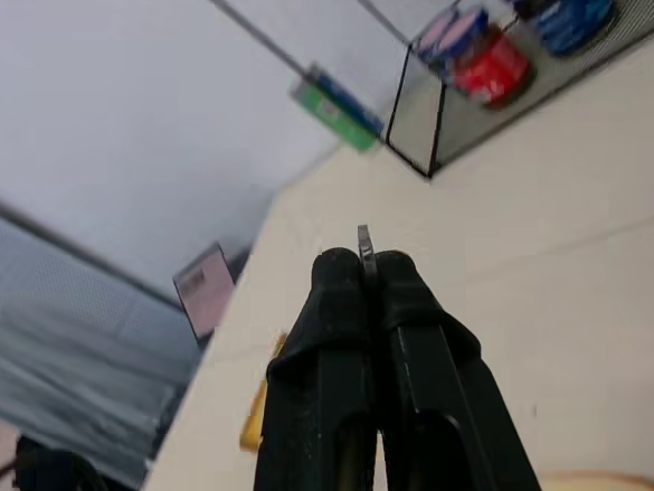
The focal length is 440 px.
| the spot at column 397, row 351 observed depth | 6 cm |
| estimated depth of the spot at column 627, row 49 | 33 cm |
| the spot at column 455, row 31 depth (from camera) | 40 cm |
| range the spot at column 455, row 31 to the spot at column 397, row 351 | 41 cm |
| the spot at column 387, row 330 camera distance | 7 cm |
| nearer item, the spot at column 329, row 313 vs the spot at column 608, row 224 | The spot at column 329, row 313 |
